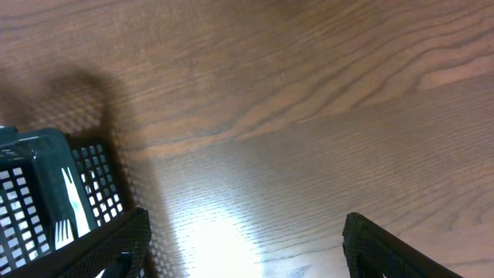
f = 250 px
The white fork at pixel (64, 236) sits 32.8 cm from the gripper's fingertips.
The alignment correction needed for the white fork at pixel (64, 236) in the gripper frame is 22.9 cm to the left and 17.3 cm down.
